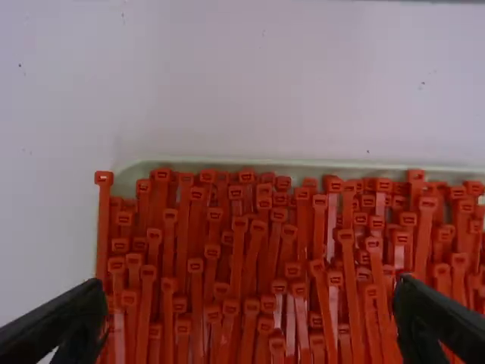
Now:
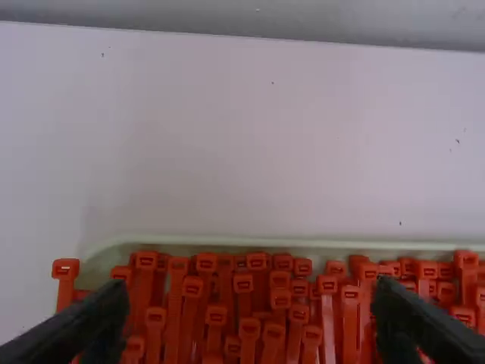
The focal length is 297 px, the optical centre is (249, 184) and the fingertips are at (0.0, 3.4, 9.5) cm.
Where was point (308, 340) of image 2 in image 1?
[286, 236]
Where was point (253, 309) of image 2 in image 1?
[244, 213]
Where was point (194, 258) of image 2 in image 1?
[198, 174]
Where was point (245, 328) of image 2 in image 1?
[236, 223]
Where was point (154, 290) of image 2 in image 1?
[168, 196]
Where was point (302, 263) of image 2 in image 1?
[283, 179]
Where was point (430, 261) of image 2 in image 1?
[386, 178]
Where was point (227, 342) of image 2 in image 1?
[223, 234]
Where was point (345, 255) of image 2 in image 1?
[319, 175]
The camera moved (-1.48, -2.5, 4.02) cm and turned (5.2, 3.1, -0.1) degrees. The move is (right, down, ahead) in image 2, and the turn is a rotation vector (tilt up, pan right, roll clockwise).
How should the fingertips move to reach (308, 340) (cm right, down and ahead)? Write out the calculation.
Same point in image 1: (286, 236)
Lens distortion: small
With the camera's turn undone = (286, 236) rotated by (-5.2, -3.1, 0.1) degrees = (270, 264)
Parallax in y = 264 − 340 = -76 px
Pixels from centre = 264 − 184 = 80 px
Depth = (focal length × move down − pixels from centre × move ahead) / parallax = (297 × (-2.5) − 80 × 4.02) / (-76) = (-742.5 − 321.6) / (-76) = -1064.1 / (-76) = 14.0 cm
Right of the camera = (x − centre x) × depth / focal length = (308 − 249) × 14.0 / 297 = 2.8 cm
Down from the camera = (y − centre y) × depth / focal length = (340 − 184) × 14.0 / 297 = 7.4 cm
From the fingertips = (right, down, depth) − fingertips = (2.8, 7.4, 14.0) − (0.0, 3.4, 9.5) = (2.8, 4.0, 4.5) cm
Between the fingers? no
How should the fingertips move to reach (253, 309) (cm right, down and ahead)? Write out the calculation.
Same point in image 1: (244, 213)
Lens distortion: small
With the camera's turn undone = (244, 213) rotated by (-5.2, -3.1, 0.1) degrees = (228, 241)
Parallax in y = 241 − 309 = -68 px
Pixels from centre = 241 − 184 = 57 px
Depth = (focal length × move down − pixels from centre × move ahead) / parallax = (297 × (-2.5) − 57 × 4.02) / (-68) = (-742.5 − 229.14) / (-68) = -971.64 / (-68) = 14.3 cm
Right of the camera = (x − centre x) × depth / focal length = (253 − 249) × 14.3 / 297 = 0.2 cm
Down from the camera = (y − centre y) × depth / focal length = (309 − 184) × 14.3 / 297 = 6.0 cm
From the fingertips = (right, down, depth) − fingertips = (0.2, 6.0, 14.3) − (0.0, 3.4, 9.5) = (0.2, 2.6, 4.8) cm
Between the fingers? no
